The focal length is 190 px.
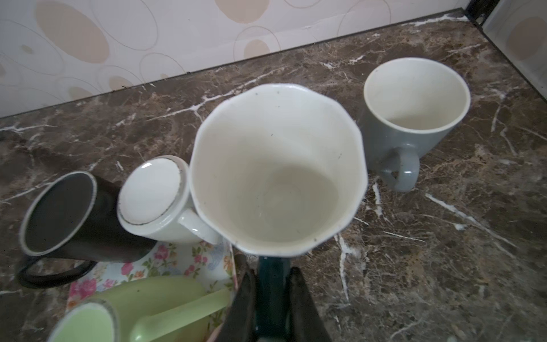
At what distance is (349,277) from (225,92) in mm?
339

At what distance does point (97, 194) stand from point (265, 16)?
38.2cm

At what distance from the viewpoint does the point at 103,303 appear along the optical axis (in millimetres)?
134

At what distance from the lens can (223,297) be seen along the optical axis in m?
0.182

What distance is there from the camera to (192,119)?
0.348m

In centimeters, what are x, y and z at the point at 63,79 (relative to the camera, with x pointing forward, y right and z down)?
(43.9, -48.0, -19.4)

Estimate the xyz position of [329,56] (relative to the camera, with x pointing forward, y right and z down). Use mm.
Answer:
(352, 105, -194)

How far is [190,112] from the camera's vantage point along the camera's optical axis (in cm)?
35.8

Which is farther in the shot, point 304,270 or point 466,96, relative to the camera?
point 304,270

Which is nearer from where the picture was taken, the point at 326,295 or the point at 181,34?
the point at 326,295

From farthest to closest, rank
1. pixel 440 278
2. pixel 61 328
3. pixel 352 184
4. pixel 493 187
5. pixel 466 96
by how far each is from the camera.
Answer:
pixel 493 187
pixel 440 278
pixel 466 96
pixel 61 328
pixel 352 184

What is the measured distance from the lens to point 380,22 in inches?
15.07

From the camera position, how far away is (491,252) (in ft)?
0.630

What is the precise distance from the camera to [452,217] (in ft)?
0.691

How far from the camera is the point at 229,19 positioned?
0.368 m

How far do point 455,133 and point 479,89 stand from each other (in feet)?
0.274

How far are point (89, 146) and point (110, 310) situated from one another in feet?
1.199
